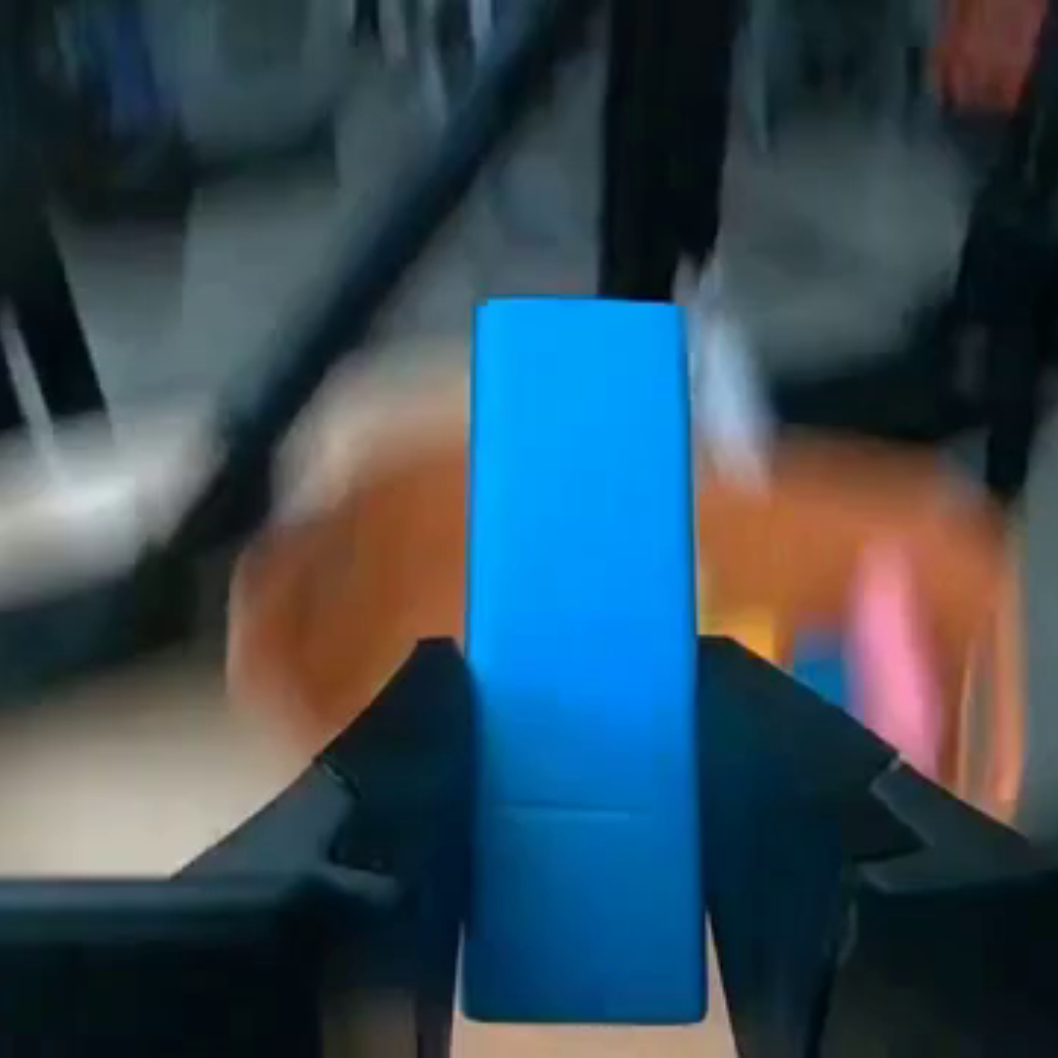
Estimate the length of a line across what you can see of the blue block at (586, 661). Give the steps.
Actual size ≈ 2.3 cm
Opposite edges: (468, 661), (695, 661)
Apparent size = 695 - 468 = 227 px
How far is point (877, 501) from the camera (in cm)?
31.4
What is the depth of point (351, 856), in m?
0.062
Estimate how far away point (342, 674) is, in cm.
33.0
